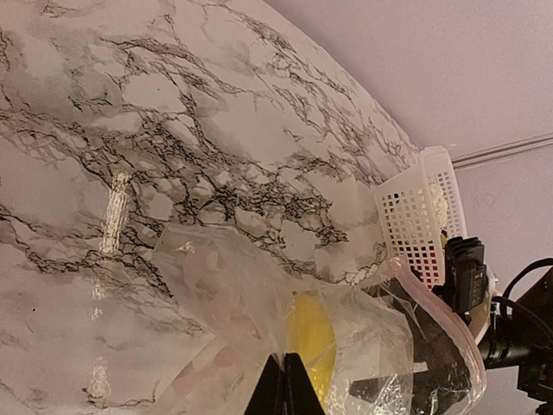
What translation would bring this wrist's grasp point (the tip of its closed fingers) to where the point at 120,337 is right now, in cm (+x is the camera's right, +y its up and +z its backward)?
(-11.2, -3.2, -7.4)

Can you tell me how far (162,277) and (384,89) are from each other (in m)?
0.561

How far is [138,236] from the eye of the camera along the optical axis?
0.629 feet

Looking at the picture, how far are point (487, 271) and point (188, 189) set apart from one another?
23.8 centimetres

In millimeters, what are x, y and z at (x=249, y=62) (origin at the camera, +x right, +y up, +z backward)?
(-38, 174, -305)

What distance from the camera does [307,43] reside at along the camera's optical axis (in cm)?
40.8

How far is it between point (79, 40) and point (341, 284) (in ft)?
1.251

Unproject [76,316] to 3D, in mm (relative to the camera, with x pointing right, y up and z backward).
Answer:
(-133, -67, -149)

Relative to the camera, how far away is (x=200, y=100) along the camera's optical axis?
25.0 cm

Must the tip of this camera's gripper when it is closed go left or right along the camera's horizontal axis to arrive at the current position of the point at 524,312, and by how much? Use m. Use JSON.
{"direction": "right", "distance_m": 0.211}

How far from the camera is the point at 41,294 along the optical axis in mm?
135

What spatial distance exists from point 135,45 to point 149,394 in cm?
28.5

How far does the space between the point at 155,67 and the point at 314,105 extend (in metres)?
0.229

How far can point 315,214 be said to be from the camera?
0.342m

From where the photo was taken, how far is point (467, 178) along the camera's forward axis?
0.808m

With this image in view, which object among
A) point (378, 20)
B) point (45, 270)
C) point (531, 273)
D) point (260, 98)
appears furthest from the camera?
point (531, 273)

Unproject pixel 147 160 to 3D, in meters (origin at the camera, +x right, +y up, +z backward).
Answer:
(-0.104, 0.041, -0.206)

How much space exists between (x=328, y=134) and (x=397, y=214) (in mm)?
159

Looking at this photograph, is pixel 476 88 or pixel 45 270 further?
pixel 476 88

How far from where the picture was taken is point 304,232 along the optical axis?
32.2 centimetres

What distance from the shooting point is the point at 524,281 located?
60.9cm

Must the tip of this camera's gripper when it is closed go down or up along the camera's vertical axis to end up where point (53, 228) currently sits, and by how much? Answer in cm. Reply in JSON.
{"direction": "up", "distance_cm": 4.3}

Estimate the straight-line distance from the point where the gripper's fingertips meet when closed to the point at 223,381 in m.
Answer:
0.146

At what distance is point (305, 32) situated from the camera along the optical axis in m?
0.424

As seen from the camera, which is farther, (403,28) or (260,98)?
(403,28)

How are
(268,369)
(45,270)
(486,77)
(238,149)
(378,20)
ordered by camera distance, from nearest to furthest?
(268,369), (45,270), (238,149), (378,20), (486,77)

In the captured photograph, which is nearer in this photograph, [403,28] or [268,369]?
[268,369]
